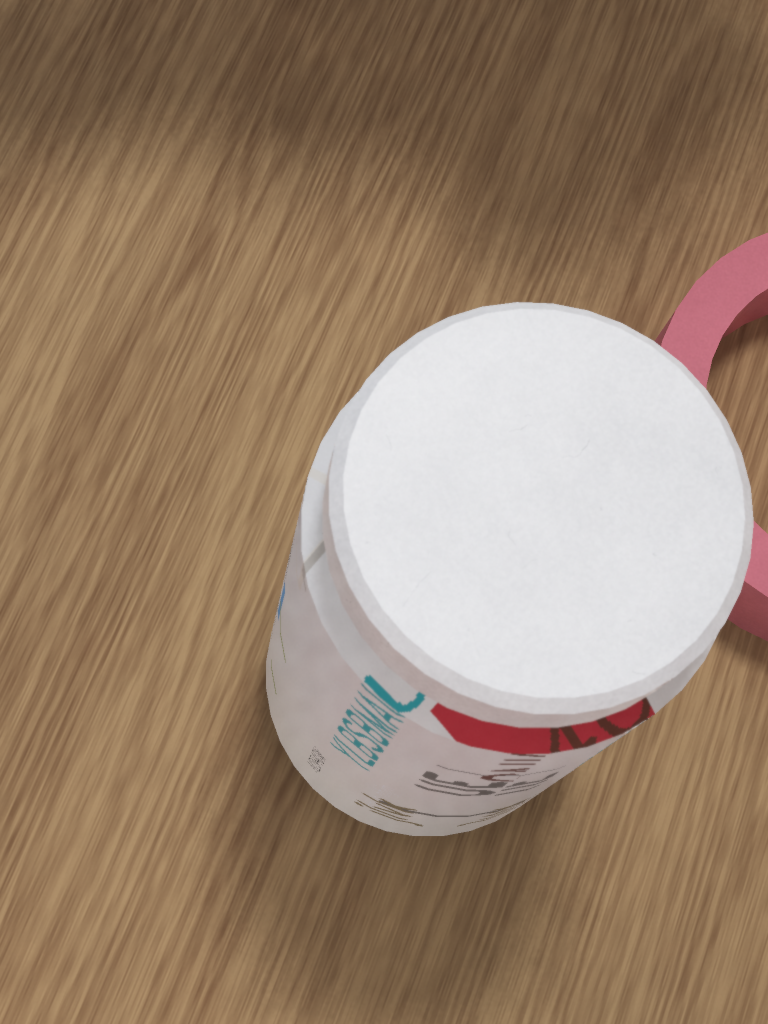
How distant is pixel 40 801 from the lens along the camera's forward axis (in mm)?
361

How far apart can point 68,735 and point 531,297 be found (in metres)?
0.150

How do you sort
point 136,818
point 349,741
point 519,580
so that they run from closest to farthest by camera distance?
point 519,580 < point 349,741 < point 136,818

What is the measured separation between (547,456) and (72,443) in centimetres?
16.4

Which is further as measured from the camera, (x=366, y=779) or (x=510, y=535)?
(x=366, y=779)

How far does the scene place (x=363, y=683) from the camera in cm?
25.9

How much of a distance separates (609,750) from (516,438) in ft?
0.475

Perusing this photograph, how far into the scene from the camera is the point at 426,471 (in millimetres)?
249

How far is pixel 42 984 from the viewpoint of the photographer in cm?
35.0

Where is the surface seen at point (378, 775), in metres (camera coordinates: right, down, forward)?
(-0.001, 0.048, 0.308)

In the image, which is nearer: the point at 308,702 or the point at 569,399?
the point at 569,399

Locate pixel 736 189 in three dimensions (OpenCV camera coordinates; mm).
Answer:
(88, -81, 425)

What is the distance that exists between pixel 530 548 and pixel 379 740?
52 mm

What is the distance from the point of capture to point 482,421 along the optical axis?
25.2cm

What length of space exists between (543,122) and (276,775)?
0.578 feet

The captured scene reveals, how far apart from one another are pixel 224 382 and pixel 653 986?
16.5 cm

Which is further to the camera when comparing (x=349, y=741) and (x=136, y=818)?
(x=136, y=818)

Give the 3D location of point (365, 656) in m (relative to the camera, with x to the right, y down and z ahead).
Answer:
(-0.003, 0.022, 0.258)

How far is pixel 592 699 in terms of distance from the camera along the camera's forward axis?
0.242 m

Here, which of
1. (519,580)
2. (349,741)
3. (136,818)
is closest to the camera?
(519,580)

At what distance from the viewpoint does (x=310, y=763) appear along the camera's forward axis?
344 mm

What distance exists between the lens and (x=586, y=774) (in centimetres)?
37.6

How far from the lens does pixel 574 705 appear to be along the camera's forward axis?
0.794ft
